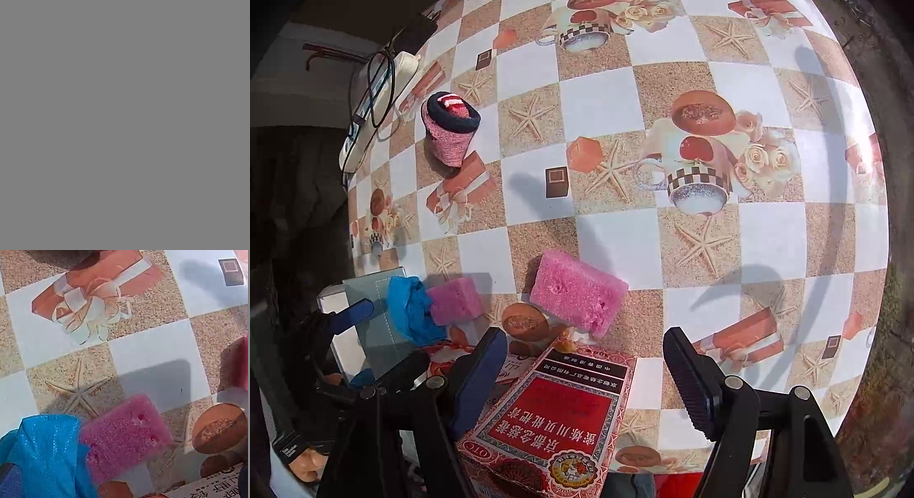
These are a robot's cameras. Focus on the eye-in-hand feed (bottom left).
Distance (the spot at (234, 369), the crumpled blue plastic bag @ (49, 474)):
162 millimeters
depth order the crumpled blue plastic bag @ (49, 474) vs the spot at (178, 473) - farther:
The spot at (178, 473)
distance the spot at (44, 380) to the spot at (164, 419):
98 millimeters
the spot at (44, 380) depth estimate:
188 millimeters
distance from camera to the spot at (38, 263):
185 millimeters
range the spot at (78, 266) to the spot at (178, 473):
186 millimeters
